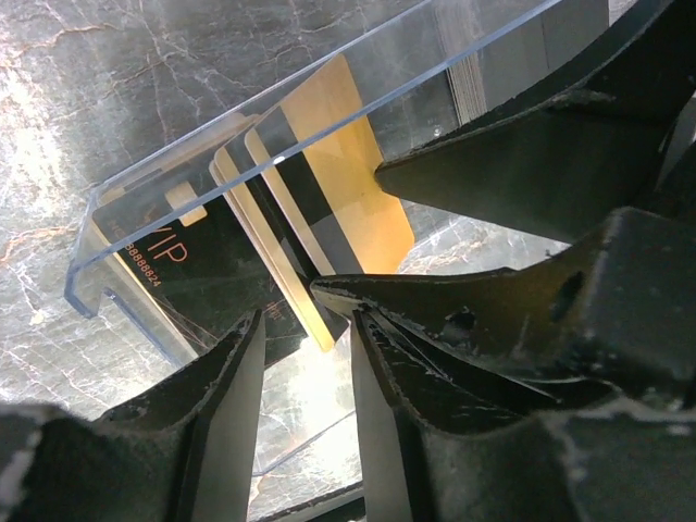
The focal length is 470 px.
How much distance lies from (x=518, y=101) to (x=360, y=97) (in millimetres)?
52

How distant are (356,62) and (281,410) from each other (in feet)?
0.532

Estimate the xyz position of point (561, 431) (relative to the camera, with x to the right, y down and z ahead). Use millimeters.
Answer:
(15, 12, 33)

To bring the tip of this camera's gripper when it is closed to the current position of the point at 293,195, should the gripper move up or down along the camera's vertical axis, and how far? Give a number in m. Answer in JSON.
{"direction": "up", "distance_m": 0.041}

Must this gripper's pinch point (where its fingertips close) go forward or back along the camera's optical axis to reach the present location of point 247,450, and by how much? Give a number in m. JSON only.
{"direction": "back", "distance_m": 0.051}

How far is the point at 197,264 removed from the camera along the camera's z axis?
5.92 inches

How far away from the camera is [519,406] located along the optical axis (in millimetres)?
87

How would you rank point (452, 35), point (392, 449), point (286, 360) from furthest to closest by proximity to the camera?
1. point (286, 360)
2. point (452, 35)
3. point (392, 449)

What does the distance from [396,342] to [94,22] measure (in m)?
0.126

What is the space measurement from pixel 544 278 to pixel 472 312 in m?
0.019

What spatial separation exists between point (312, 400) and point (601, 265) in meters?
0.192

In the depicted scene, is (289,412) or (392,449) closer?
(392,449)

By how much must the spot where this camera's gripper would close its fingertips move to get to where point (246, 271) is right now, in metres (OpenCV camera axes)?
(-0.021, -0.015, 0.009)

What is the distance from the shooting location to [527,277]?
8.7 cm

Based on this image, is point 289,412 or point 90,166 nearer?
point 90,166

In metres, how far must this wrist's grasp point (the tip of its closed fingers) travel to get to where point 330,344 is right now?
0.038

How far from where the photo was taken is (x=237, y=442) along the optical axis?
85mm

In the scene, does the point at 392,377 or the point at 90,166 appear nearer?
the point at 392,377

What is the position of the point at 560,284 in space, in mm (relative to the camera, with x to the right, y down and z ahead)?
(33, 4, 76)

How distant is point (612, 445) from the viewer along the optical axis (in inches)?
1.30

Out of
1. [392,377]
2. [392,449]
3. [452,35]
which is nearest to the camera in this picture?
[392,449]

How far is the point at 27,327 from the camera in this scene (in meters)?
0.164

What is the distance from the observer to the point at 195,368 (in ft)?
0.307

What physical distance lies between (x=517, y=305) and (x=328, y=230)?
0.093 m

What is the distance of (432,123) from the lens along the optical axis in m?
0.193

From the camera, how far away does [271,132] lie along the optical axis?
0.152 meters

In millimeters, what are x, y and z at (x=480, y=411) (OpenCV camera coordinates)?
(20, 23, 74)
